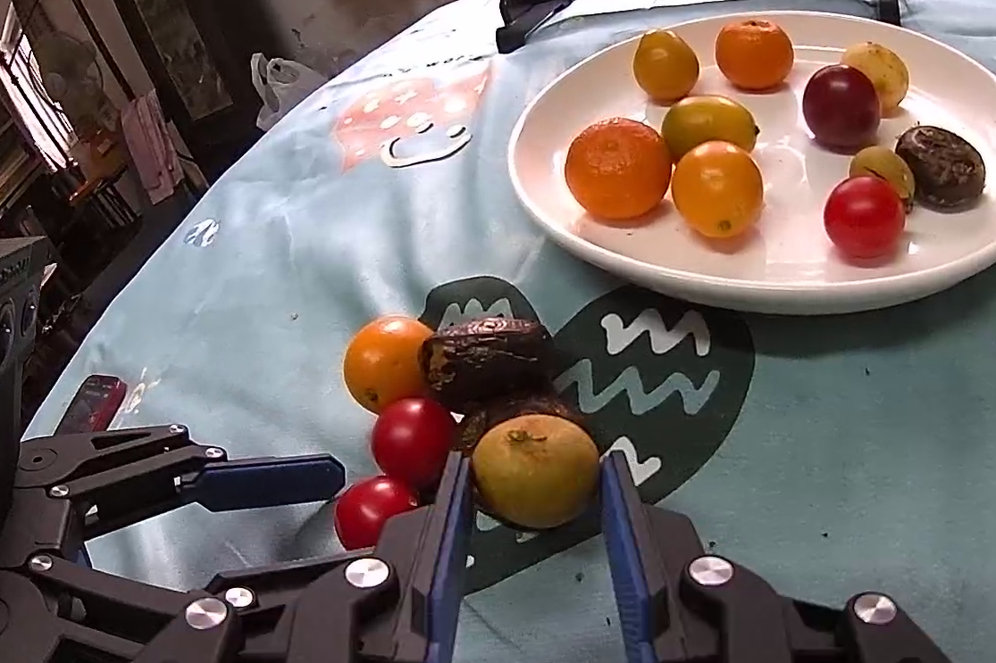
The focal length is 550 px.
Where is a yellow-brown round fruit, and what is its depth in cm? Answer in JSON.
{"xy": [535, 466], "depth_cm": 11.3}
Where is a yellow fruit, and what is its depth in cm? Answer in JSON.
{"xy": [698, 120], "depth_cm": 21.3}
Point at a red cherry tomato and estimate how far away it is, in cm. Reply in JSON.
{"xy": [862, 208], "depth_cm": 16.2}
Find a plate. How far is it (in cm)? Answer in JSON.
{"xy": [782, 269], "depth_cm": 18.7}
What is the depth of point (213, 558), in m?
0.187
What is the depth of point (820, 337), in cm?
16.8
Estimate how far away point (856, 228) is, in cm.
16.5
